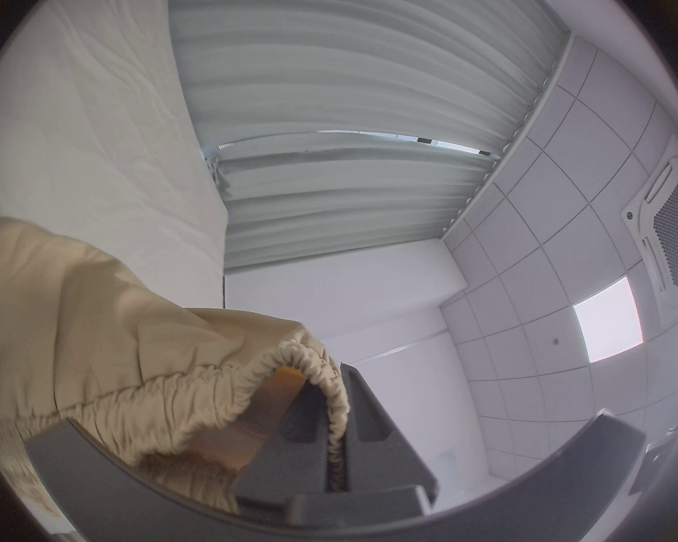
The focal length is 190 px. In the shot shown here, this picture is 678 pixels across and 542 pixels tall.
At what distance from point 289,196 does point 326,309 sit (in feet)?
3.96

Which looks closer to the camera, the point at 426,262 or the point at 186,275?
the point at 186,275

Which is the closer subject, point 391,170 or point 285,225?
point 391,170

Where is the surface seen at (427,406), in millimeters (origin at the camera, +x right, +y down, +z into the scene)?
(1262, 1920, 2276)

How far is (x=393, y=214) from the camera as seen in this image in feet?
6.12

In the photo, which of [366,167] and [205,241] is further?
[366,167]

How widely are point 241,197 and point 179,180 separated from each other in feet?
2.11

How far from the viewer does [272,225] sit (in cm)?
156.0

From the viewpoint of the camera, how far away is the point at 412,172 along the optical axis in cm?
142.0

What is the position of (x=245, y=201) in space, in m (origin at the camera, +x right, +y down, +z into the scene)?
(-0.704, -0.527, 1.316)

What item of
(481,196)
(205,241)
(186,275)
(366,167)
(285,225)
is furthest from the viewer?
(481,196)

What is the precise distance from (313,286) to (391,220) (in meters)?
1.09

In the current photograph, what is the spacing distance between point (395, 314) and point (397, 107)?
7.073 feet

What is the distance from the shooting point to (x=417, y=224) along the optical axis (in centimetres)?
213.6

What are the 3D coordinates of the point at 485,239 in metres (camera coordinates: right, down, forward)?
(1.719, -0.357, 1.935)

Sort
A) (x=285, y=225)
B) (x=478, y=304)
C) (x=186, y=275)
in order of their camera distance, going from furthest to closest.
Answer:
(x=478, y=304) → (x=285, y=225) → (x=186, y=275)

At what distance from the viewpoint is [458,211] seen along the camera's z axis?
2.13 metres

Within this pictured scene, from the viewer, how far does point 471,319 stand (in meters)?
2.33

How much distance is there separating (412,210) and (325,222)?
915 millimetres

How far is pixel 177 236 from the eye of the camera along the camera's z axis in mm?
606

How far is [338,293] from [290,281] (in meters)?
0.54

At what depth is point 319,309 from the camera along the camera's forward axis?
203.5 centimetres

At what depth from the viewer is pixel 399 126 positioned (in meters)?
1.07
